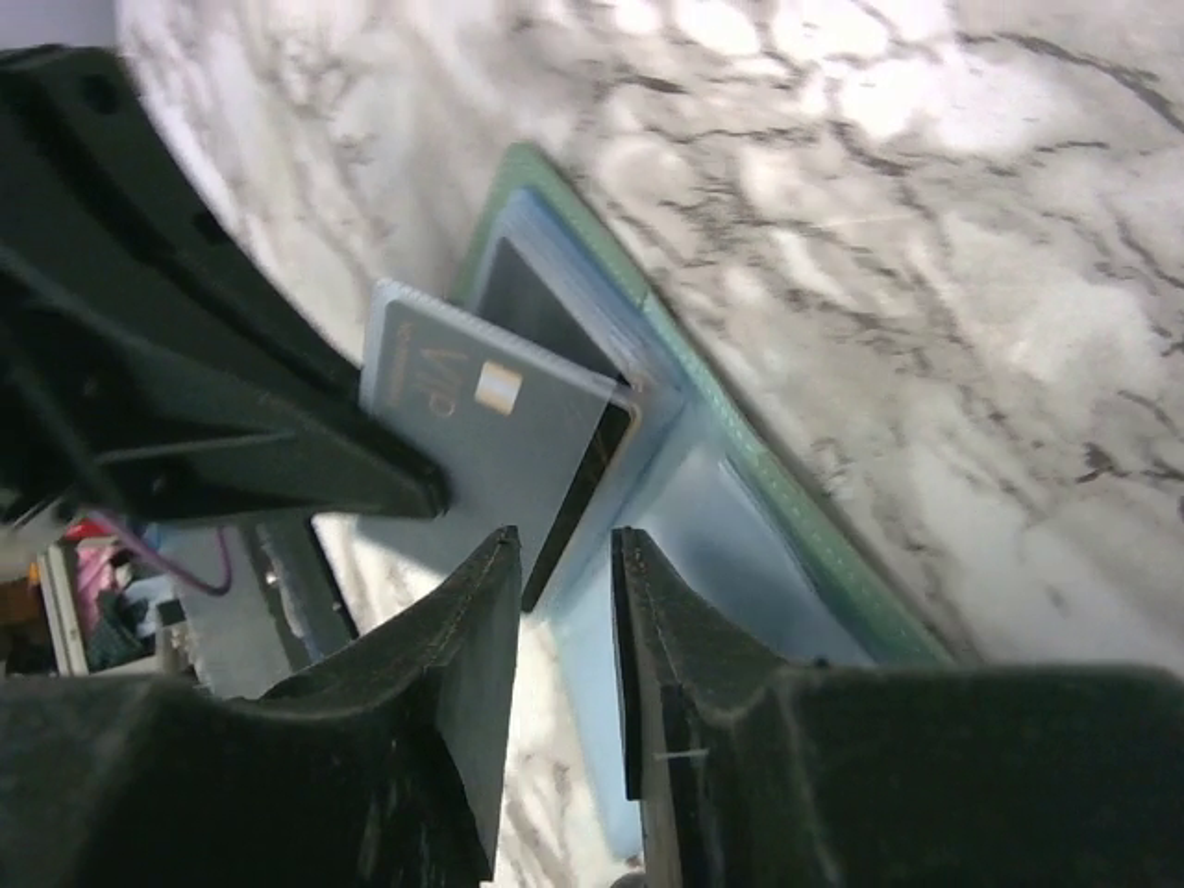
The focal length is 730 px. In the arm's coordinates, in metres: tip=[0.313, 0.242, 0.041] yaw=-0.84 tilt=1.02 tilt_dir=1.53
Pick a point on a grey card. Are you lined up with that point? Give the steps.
Grey card: at (520, 424)
Spot straight below the gripper: (660, 516)
Gap right in the picture: about -0.018 m
Gap up in the picture: about 0.022 m
Picture right, in the arm's axes = (cos(yaw), sin(yaw)) = (cos(-0.84), sin(-0.84)) = (0.667, -0.745)
Picture up, in the arm's axes = (-sin(yaw), cos(yaw)) = (0.745, 0.667)
Move = gap right * picture right + gap up * picture up = -0.018 * (0.667, -0.745) + 0.022 * (0.745, 0.667) = (0.004, 0.028) m
Goal = tip + move = (0.313, 0.242) + (0.004, 0.028) = (0.317, 0.270) m
Distance to move = sqrt(0.004^2 + 0.028^2) = 0.028 m
Lined up (within 0.02 m)? 0.028 >= 0.02, so no
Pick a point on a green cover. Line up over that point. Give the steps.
Green cover: at (853, 587)
Spot straight below the gripper: (660, 516)
Gap right in the picture: about 0.048 m
Gap up in the picture: about -0.002 m
Picture right, in the arm's axes = (cos(yaw), sin(yaw)) = (cos(-0.84), sin(-0.84)) = (0.667, -0.745)
Picture up, in the arm's axes = (-sin(yaw), cos(yaw)) = (0.745, 0.667)
Move = gap right * picture right + gap up * picture up = 0.048 * (0.667, -0.745) + (-0.002) * (0.745, 0.667) = (0.031, -0.037) m
Goal = tip + move = (0.313, 0.242) + (0.031, -0.037) = (0.344, 0.205) m
Distance to move = sqrt(0.031^2 + (-0.037)^2) = 0.048 m
Lined up before moving (within 0.02 m)? 0.048 >= 0.02, so no
